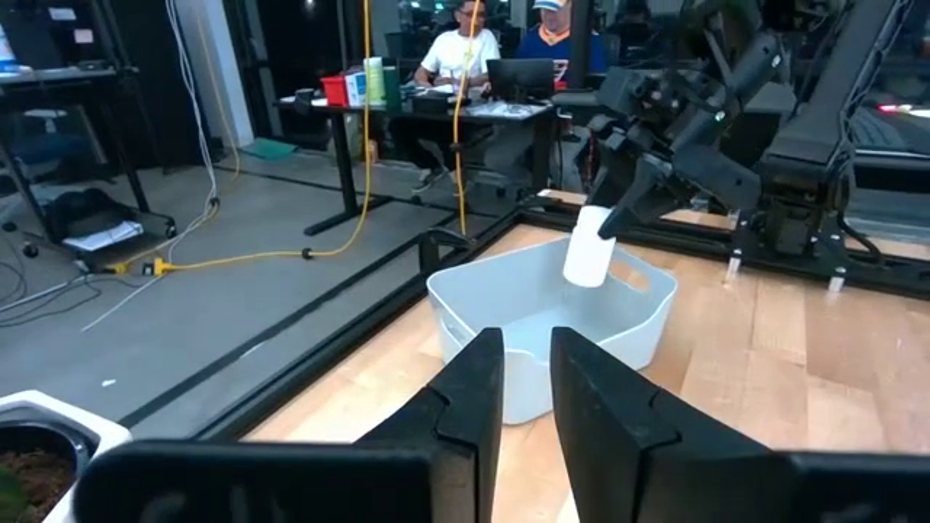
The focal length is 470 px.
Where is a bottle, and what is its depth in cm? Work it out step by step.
Location: (589, 254)
Opposite edges: (581, 285), (601, 207)
Apparent size = sqrt((601 - 581)^2 + (285 - 207)^2) = 81 px
Actual size: about 7.5 cm
Distance = focal length * actual size / apparent size = 470 * 7.5 / 81 = 43.5 cm
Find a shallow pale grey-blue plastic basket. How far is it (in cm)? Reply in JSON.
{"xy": [504, 291], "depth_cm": 48.1}
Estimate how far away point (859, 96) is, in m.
0.50
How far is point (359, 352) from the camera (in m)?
0.46
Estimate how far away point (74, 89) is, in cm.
267.8
